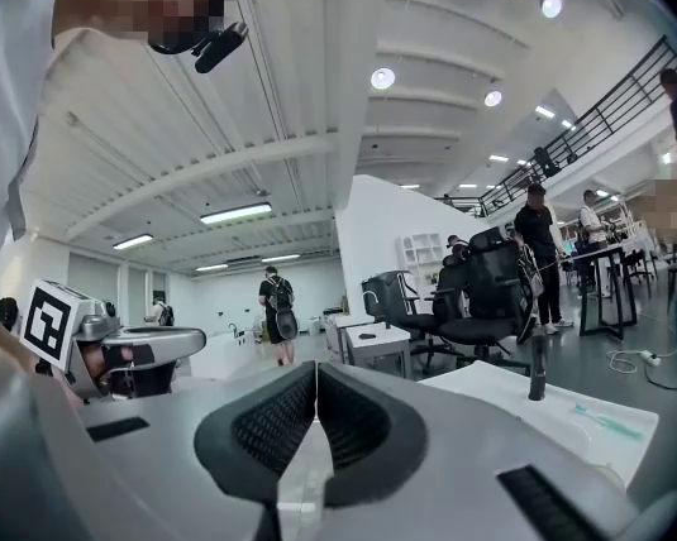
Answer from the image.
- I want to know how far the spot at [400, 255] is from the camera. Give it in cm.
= 427.2
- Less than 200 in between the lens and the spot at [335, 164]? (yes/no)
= Yes
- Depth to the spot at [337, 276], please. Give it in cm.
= 635.5
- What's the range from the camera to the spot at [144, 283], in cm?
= 431.0
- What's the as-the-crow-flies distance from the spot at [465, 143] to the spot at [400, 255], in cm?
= 641.3
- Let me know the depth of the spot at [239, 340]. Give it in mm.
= 3501
